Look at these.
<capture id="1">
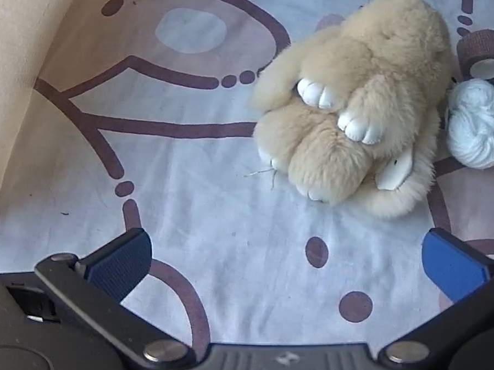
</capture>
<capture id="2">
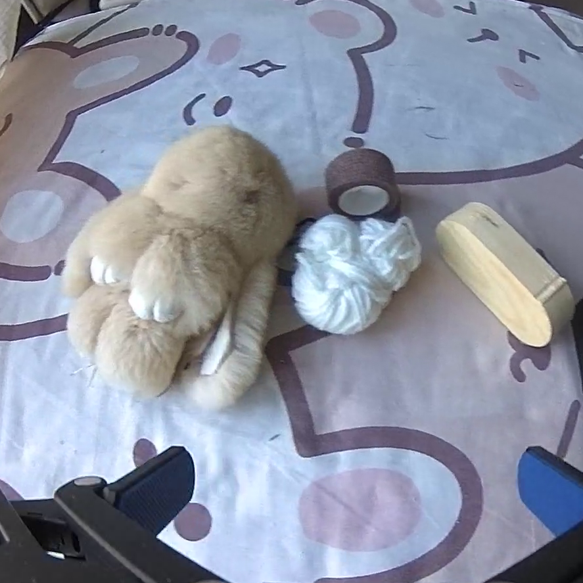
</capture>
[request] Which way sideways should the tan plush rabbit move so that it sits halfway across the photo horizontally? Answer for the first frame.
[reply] Left.
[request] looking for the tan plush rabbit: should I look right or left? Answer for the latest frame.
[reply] Left.
